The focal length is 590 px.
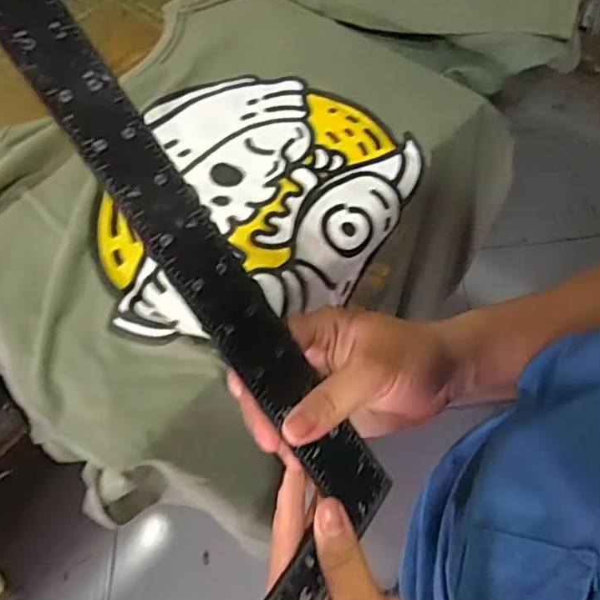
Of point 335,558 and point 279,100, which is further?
point 279,100

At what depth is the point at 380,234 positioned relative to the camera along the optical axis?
460 mm

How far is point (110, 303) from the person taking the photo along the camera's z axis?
429 mm

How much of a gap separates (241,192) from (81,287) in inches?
5.35

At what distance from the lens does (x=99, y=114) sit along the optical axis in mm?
268

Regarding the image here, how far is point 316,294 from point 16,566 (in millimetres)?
1011

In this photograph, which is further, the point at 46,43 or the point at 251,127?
the point at 251,127

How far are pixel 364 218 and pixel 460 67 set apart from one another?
0.256m

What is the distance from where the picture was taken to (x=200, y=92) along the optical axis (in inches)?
21.01

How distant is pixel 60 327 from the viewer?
427 millimetres

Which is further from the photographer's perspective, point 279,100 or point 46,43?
point 279,100

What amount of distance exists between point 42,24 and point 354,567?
0.277m

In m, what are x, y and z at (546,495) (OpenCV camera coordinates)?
(0.109, 0.085, 0.261)

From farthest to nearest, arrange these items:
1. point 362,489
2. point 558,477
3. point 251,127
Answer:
1. point 251,127
2. point 362,489
3. point 558,477

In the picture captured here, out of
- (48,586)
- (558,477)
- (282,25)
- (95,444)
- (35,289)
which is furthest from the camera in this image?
(48,586)

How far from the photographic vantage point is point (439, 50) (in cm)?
58.9

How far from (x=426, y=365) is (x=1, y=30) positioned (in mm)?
244

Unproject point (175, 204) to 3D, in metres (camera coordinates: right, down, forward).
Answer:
(-0.058, -0.046, 0.282)

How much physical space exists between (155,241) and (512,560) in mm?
215

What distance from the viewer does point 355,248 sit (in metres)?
0.446

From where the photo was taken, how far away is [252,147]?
498 millimetres

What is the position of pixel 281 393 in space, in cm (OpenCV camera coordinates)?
(-0.8, 4.4, 29.5)

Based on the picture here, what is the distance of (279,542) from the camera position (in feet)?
0.967
